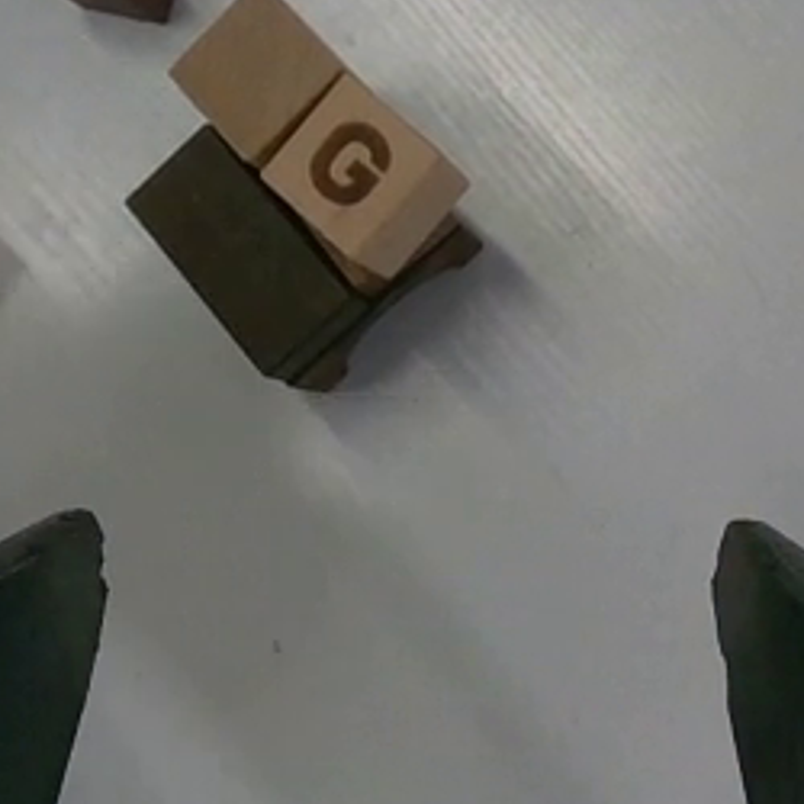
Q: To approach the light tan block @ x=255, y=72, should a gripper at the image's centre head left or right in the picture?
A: left
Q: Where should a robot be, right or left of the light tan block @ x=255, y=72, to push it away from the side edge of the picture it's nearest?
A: left
